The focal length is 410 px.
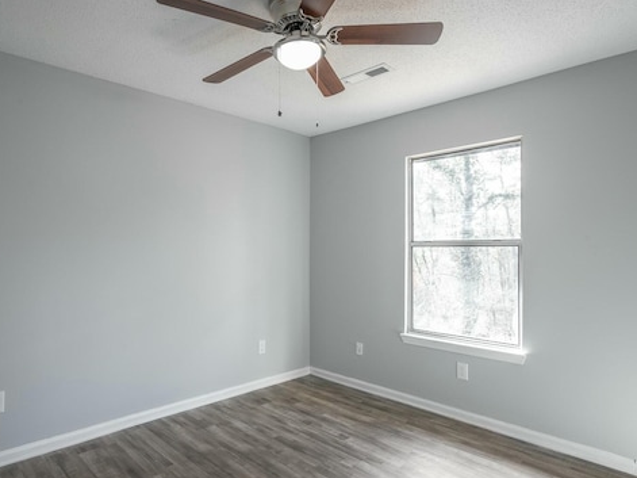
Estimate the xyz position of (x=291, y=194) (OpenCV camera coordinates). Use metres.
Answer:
(-0.30, -0.47, 4.35)

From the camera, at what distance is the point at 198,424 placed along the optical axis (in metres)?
3.06

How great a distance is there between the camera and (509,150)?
10.7 feet

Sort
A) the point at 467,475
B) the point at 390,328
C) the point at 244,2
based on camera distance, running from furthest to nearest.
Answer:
the point at 390,328 → the point at 467,475 → the point at 244,2

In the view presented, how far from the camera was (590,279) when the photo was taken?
2839 millimetres

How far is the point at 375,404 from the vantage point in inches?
143

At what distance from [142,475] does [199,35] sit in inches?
101

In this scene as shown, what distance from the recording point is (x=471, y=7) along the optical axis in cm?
217

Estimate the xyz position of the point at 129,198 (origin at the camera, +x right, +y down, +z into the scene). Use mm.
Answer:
(-1451, -309, 3046)

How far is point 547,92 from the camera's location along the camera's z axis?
9.93ft

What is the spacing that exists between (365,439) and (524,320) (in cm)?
141

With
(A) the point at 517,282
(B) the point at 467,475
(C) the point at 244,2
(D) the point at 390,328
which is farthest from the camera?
(D) the point at 390,328

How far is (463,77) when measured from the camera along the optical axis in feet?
9.94

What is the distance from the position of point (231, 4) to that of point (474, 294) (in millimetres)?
2681

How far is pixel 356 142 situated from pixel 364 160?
0.21m

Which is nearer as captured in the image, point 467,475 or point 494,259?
point 467,475

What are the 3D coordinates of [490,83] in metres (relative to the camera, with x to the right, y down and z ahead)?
(1.24, -1.13, 3.15)

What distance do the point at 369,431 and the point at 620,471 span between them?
1497 millimetres

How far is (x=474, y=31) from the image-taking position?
2409mm

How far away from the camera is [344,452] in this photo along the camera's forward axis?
8.92 ft

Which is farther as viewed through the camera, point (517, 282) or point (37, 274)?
point (517, 282)

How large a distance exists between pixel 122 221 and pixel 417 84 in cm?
241

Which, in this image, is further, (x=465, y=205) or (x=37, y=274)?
(x=465, y=205)
